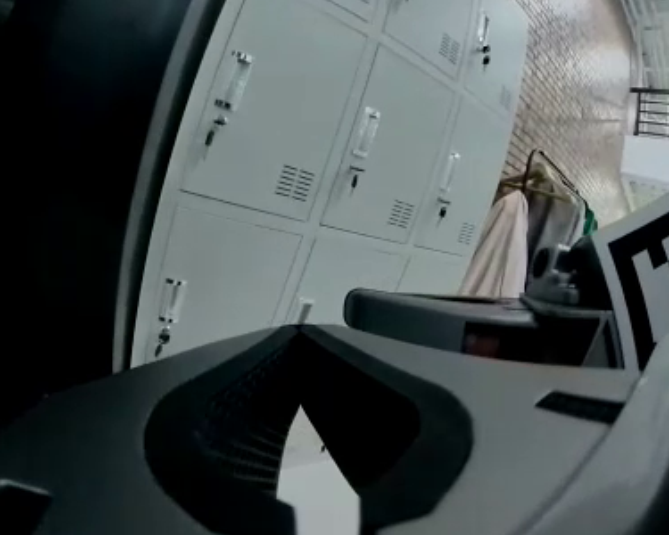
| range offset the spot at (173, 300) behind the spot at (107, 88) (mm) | 317 |
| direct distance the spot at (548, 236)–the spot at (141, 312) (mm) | 1798 |
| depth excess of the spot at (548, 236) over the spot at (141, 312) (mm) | 852 |
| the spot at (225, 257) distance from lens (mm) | 499 |
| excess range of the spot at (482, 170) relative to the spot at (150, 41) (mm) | 551 |
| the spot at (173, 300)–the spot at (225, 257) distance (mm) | 140 |
